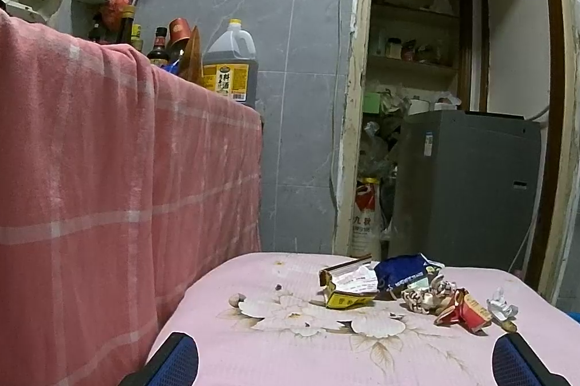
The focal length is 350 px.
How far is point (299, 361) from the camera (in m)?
0.265
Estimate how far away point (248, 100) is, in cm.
78.8
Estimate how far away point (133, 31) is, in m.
0.711
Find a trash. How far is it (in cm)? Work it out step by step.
Pixel: (350, 282)
Opposite edges: (323, 292), (376, 276)
Size in the image = sqrt((376 - 323)^2 + (292 - 276)^2) = 55 px
True size ≈ 6.4 cm
Depth = focal length * true size / size in the image = 350 * 6.4 / 55 = 40.7 cm
